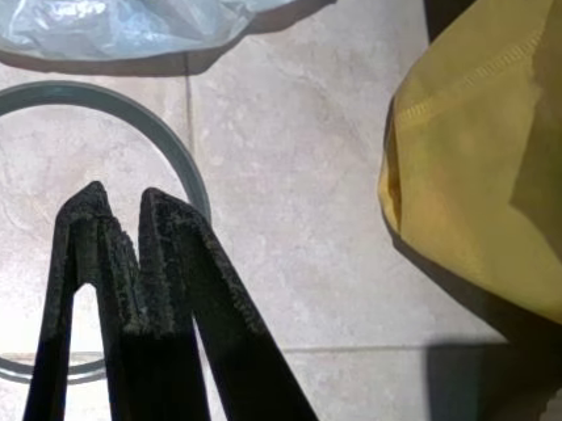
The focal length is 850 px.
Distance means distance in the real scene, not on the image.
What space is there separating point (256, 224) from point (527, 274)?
0.671 feet

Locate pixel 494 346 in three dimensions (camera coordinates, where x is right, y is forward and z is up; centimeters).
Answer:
(16.5, 74.1, -11.1)

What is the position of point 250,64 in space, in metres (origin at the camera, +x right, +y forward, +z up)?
(-0.031, 0.758, 0.127)

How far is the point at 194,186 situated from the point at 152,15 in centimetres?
14.2

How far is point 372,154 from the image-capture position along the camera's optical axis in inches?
29.96

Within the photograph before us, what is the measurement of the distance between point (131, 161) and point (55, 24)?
0.130 metres

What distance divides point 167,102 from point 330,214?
0.167 metres

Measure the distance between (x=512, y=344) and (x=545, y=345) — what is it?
0.028 m

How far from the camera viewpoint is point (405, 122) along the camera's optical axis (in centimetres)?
72.5

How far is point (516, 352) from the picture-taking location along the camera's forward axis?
0.745 meters

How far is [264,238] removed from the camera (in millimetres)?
721

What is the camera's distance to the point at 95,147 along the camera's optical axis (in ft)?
2.322

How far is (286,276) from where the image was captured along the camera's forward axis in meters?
0.716

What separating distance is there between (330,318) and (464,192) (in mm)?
142

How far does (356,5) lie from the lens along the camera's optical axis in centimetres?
79.3

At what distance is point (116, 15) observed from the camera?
2.213ft

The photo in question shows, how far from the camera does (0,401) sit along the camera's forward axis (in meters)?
0.636

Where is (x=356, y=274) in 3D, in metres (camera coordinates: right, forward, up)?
(0.057, 0.730, -0.053)
